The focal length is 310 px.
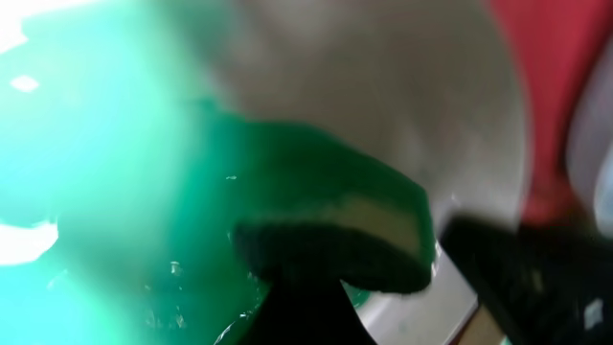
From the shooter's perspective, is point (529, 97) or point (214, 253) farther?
point (529, 97)

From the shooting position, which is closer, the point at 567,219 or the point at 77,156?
the point at 77,156

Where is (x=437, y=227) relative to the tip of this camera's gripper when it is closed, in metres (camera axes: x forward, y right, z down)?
(0.027, 0.052, -0.012)

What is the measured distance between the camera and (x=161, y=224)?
2.78 inches

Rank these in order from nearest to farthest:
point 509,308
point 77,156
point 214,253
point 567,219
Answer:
point 77,156
point 214,253
point 509,308
point 567,219

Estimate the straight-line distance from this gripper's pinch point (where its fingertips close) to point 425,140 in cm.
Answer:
5.8

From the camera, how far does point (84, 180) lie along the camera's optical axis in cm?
6.0

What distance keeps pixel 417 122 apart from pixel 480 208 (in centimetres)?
6.5

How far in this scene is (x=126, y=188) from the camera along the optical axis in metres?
0.064

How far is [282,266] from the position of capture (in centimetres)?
8.3

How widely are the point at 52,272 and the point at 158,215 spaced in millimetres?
24

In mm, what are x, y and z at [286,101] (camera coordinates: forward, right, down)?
(72, -5, -17)

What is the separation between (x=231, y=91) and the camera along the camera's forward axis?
65mm

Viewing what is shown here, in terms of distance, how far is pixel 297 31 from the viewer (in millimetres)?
66

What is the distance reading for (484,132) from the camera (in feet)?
0.358

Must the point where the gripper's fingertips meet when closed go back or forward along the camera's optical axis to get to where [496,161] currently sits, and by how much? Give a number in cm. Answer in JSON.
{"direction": "forward", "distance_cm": 2.6}

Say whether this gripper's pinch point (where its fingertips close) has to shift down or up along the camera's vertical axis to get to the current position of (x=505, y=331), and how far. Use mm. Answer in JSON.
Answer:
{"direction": "down", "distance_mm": 21}

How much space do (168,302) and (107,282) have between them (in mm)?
16

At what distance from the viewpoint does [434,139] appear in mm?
98

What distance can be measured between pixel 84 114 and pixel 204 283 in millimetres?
50

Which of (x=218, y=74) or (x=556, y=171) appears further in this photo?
(x=556, y=171)

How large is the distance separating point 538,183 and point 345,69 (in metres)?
0.122

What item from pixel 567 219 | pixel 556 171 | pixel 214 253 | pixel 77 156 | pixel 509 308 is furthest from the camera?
pixel 567 219

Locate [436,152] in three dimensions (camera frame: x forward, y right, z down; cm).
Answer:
(10.1, 4.2, -0.7)

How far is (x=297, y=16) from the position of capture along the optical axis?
65mm

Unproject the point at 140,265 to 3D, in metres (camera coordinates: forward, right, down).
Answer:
(0.073, -0.039, 0.022)

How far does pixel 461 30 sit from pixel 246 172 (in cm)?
7.0
